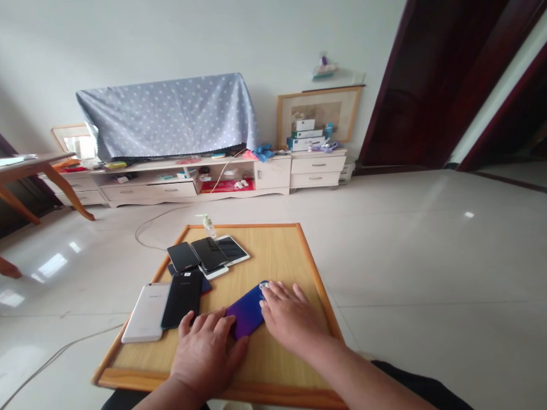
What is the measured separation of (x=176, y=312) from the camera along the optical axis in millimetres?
395

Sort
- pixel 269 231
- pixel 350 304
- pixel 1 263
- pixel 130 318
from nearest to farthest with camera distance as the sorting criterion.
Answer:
1. pixel 130 318
2. pixel 269 231
3. pixel 350 304
4. pixel 1 263

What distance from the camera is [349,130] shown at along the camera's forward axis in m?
2.133

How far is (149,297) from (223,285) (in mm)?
180

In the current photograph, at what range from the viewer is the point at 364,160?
246.0cm

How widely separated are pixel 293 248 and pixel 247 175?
170.5 centimetres

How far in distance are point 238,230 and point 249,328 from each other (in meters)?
0.389

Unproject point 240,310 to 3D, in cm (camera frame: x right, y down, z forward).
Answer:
(-7.2, 30.2, 41.2)

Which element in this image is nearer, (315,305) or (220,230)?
(315,305)

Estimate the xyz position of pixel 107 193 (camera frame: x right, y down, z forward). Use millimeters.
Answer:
(-1749, -159, 1783)

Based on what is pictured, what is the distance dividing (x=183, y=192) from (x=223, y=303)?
5.322ft

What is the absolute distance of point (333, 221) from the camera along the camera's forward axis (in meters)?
1.743

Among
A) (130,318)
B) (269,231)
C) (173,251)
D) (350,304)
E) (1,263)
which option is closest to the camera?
(130,318)

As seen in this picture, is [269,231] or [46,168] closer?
[269,231]

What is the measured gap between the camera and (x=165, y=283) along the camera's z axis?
464 mm

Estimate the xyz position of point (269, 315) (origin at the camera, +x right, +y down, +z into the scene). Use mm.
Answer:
(-11, 274, 370)

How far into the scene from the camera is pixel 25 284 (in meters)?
1.028

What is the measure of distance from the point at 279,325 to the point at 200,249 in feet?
1.231

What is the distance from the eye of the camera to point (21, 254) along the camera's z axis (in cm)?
113.6

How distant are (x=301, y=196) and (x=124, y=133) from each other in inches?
71.67

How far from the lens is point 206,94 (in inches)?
57.88

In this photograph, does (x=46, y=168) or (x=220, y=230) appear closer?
(x=220, y=230)

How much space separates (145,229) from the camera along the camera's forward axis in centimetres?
144.9
